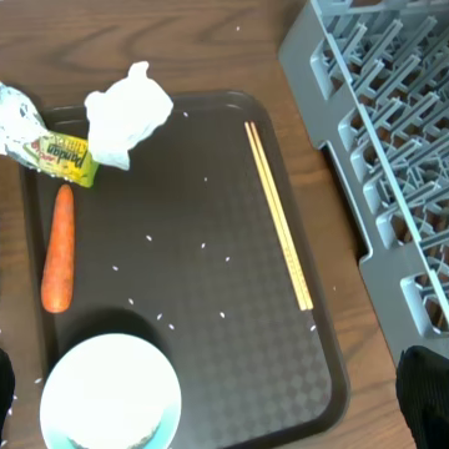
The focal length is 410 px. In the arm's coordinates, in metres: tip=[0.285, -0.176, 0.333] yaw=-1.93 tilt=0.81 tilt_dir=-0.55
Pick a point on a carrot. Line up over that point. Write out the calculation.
Carrot: pixel (57, 272)
Where the gripper would land: (139, 367)
Gap right in the image ≈ -0.084 m
Gap up in the image ≈ 0.086 m
Image right, in the arm's axes = (cos(yaw), sin(yaw)) = (cos(-1.93), sin(-1.93)) = (-0.352, -0.936)
Image up, in the arm's axes = (-sin(yaw), cos(yaw)) = (0.936, -0.352)
Move = gap right × image right + gap up × image up = -0.084 × (-0.352, -0.936) + 0.086 × (0.936, -0.352) = (0.110, 0.048) m
Goal = tip + move = (0.285, -0.176) + (0.110, 0.048) = (0.395, -0.128) m
Distance to move = √(0.110² + 0.048²) = 0.120 m
Lined up already (within 0.02 m)? 0.120 ≥ 0.02, so no
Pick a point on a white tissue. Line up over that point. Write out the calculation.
White tissue: pixel (126, 111)
Where the gripper would land: (139, 367)
Gap right in the image ≈ -0.032 m
Gap up in the image ≈ 0.278 m
Image right, in the arm's axes = (cos(yaw), sin(yaw)) = (cos(-1.93), sin(-1.93)) = (-0.352, -0.936)
Image up, in the arm's axes = (-sin(yaw), cos(yaw)) = (0.936, -0.352)
Move = gap right × image right + gap up × image up = -0.032 × (-0.352, -0.936) + 0.278 × (0.936, -0.352) = (0.271, -0.068) m
Goal = tip + move = (0.285, -0.176) + (0.271, -0.068) = (0.556, -0.244) m
Distance to move = √(0.271² + (-0.068)²) = 0.279 m
Lined up already (within 0.02 m)? 0.279 ≥ 0.02, so no
